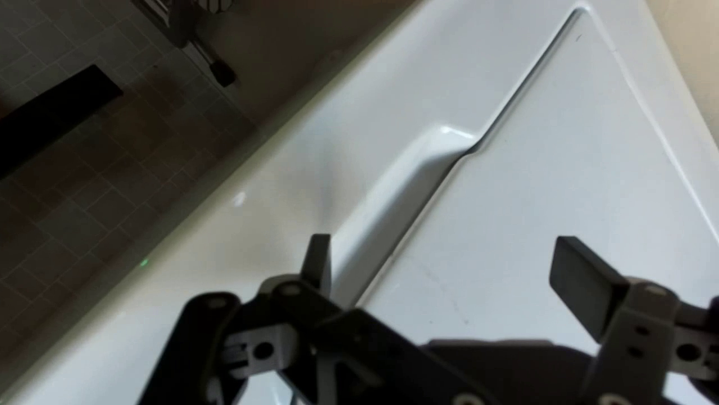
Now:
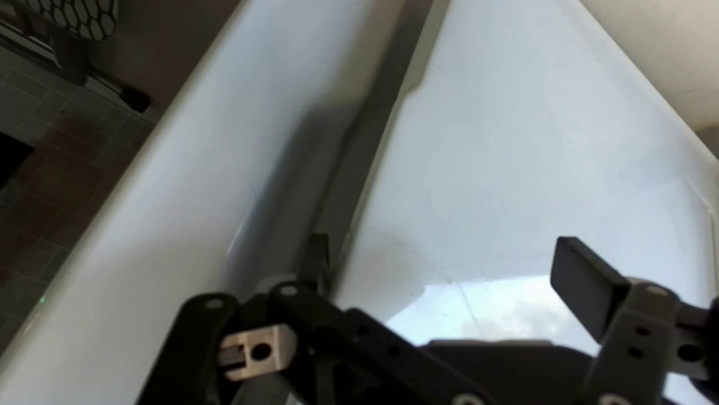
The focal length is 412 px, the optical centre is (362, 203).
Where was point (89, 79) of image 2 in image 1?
[188, 44]
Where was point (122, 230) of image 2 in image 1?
[250, 196]
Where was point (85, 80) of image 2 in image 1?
[185, 44]
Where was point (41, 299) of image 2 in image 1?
[168, 238]
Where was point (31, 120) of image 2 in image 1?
[126, 66]
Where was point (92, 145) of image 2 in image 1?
[171, 104]
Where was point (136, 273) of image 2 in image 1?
[250, 239]
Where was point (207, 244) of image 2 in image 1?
[314, 231]
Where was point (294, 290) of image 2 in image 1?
on the gripper
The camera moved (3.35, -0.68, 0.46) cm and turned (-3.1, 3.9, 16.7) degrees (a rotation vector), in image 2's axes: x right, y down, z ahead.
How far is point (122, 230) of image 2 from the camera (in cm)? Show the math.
Match in image 1: (250, 196)
Lens distortion: small
With the camera's turn undone = (250, 196) rotated by (3.1, -3.9, -16.7) degrees = (219, 211)
Shift in x = 219 − 122 = 97 px
Pixels from centre = 219 − 362 = -143 px
Depth = (focal length × move right − pixels from centre × move ahead) ÷ shift = (412 × 3.35 − (-143) × 0.46) ÷ 97 = (1380.2 − (-65.78)) ÷ 97 = 1445.98 ÷ 97 = 14.9 cm
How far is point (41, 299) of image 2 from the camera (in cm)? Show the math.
Match in image 1: (168, 238)
Lens distortion: small
With the camera's turn undone = (168, 238) rotated by (3.1, -3.9, -16.7) degrees = (150, 277)
Shift in x = 150 − 41 = 109 px
Pixels from centre = 150 − 362 = -212 px
Depth = (focal length × move right − pixels from centre × move ahead) ÷ shift = (412 × 3.35 − (-212) × 0.46) ÷ 109 = (1380.2 − (-97.52)) ÷ 109 = 1477.72 ÷ 109 = 13.6 cm
